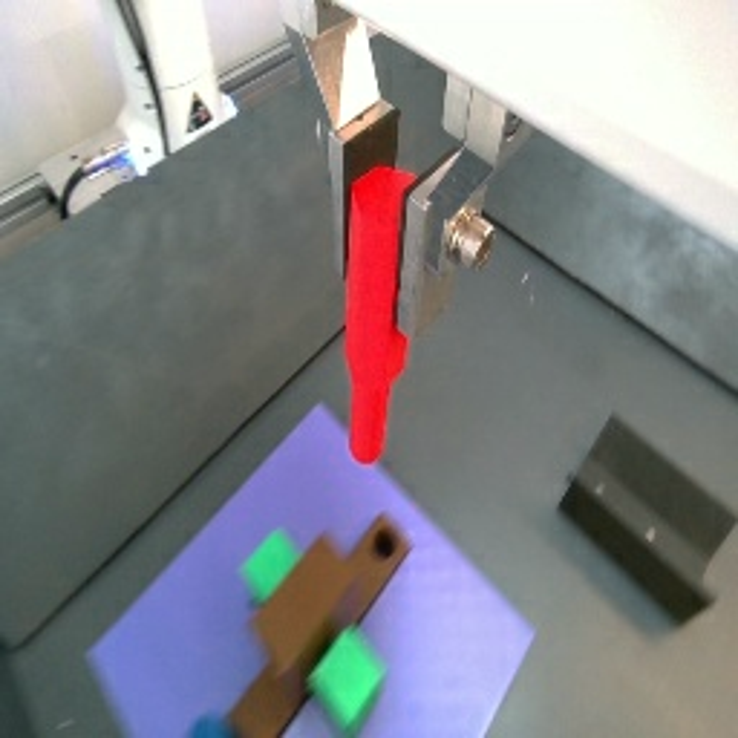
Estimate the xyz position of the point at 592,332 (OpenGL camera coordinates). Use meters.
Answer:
(0.279, 0.035, -0.540)

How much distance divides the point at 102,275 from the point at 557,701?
0.468 metres

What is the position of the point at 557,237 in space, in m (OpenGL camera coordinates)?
(0.258, 0.132, -0.587)

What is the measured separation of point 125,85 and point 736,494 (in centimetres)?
74.7

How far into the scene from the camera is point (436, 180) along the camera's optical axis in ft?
0.390

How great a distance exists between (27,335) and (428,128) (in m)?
0.486

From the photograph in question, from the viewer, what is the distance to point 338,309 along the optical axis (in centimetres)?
53.2

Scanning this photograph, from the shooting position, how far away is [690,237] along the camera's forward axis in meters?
0.514

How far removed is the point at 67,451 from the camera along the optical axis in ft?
1.260

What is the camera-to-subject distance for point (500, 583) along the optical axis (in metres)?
0.398

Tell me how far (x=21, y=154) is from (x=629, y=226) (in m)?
0.916

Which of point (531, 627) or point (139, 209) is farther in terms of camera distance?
point (139, 209)

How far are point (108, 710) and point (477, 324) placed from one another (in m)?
0.460

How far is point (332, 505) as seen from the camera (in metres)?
0.375

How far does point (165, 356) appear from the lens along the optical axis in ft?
1.408

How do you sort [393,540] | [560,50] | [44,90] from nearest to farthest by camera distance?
1. [560,50]
2. [393,540]
3. [44,90]

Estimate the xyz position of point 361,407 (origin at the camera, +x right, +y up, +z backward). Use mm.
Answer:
(1, -11, -181)

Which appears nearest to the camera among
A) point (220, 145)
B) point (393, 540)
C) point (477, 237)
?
point (477, 237)

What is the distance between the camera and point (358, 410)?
184 millimetres

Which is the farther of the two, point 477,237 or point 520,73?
point 477,237

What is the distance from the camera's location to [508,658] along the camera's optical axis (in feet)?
1.046

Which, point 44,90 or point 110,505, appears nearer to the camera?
point 110,505

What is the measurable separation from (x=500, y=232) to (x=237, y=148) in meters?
0.362
